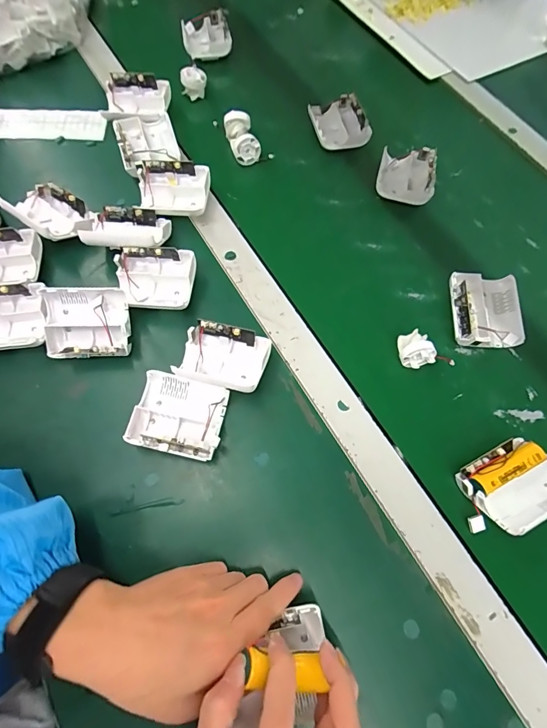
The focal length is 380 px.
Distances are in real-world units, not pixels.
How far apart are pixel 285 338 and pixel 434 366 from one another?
159 mm

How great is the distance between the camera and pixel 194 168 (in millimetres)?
452

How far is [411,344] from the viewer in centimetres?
38.2

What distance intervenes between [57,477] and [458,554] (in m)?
0.360

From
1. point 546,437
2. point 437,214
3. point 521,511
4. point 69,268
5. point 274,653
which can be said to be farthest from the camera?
point 437,214

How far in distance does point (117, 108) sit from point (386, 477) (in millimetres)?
546

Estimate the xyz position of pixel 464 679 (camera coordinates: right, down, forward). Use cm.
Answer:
(14.9, 24.7, 29.9)

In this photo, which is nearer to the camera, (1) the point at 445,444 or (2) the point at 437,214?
(1) the point at 445,444

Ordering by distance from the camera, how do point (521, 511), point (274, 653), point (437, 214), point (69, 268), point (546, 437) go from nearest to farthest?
1. point (274, 653)
2. point (521, 511)
3. point (546, 437)
4. point (69, 268)
5. point (437, 214)

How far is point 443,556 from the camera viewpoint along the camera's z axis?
1.086 ft

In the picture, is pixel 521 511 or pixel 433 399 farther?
pixel 433 399

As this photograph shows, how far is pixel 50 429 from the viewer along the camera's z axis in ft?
1.183

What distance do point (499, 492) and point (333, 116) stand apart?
502mm

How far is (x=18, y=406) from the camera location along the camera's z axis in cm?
36.7

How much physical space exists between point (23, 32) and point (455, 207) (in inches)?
24.59

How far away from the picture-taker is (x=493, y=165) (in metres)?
0.515

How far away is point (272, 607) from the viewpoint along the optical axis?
0.284 m

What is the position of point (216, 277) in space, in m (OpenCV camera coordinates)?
(-0.064, -0.098, 0.434)

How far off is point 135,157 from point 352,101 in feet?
0.989

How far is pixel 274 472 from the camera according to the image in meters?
0.357

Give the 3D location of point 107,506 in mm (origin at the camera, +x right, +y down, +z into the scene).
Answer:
(-147, 126, 338)

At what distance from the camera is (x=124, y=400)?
38.2 centimetres
